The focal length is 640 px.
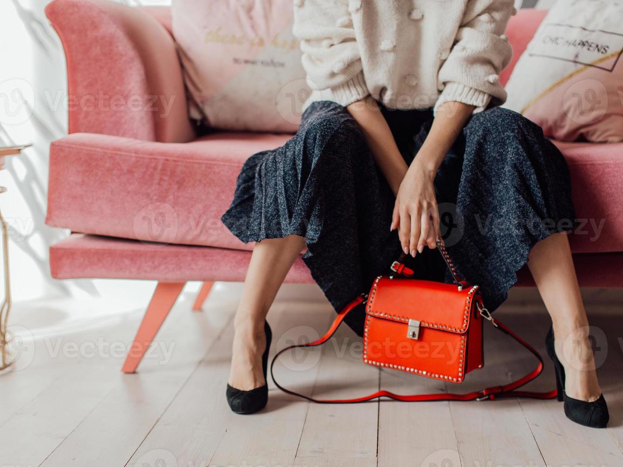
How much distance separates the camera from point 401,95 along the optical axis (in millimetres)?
1247

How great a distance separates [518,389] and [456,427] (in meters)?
0.23

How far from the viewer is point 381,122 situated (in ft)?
3.91

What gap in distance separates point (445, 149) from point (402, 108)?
18 cm

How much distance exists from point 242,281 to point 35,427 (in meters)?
0.45

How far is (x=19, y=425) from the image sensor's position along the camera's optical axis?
108 cm

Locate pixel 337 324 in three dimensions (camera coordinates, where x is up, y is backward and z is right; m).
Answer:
(-0.17, -1.16, 0.05)

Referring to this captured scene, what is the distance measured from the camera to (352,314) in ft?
4.02

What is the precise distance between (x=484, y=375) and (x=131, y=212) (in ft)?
2.53

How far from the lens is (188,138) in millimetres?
1642

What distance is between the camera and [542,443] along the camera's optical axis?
96 cm

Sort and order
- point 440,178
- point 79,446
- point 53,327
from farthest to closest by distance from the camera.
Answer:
point 53,327 > point 440,178 > point 79,446

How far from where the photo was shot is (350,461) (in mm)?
924

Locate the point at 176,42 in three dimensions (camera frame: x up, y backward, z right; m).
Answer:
(0.50, -1.68, -0.35)

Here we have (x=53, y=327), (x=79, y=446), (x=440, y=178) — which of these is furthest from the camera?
(x=53, y=327)

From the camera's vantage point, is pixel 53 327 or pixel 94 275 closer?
pixel 94 275

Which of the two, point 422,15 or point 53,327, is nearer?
point 422,15

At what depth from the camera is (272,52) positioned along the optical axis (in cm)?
167

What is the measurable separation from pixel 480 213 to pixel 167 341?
81 centimetres

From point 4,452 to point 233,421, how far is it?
0.35m

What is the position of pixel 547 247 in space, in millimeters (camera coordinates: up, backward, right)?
(-24, -1057, 399)

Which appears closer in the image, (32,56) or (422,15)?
(422,15)

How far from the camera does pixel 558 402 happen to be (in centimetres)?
112
